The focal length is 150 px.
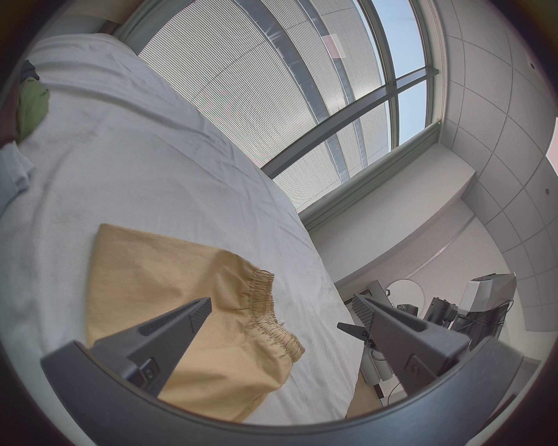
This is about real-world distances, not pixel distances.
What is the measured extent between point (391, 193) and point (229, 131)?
81.00 inches

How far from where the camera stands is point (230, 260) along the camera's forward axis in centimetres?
20.7

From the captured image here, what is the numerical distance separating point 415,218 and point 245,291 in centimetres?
220.8

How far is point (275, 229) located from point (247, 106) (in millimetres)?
935

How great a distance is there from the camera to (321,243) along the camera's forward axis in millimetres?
1991

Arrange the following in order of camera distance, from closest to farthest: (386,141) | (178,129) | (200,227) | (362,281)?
1. (200,227)
2. (178,129)
3. (386,141)
4. (362,281)

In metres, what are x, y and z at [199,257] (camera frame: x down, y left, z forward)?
(0.042, 0.098, 0.173)

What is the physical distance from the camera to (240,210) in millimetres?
458

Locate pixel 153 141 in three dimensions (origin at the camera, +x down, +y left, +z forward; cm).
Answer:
(-18.9, 28.8, 26.1)

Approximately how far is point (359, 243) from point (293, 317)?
5.714 ft

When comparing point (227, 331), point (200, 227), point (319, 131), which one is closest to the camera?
point (227, 331)

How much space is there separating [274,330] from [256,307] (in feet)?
0.139

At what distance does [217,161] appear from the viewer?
0.521 meters

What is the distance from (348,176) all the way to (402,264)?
62.39 inches

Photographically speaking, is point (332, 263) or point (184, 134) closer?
point (184, 134)

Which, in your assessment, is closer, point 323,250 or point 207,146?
point 207,146

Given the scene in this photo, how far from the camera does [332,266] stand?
6.077 feet

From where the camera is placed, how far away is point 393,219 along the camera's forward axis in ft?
5.403

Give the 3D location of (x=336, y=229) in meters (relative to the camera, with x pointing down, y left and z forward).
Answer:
(0.085, -0.781, 1.950)

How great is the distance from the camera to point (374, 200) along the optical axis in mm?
1824

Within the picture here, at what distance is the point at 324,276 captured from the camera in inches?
34.02

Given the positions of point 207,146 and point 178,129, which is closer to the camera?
point 178,129

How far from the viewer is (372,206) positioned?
181.8 centimetres
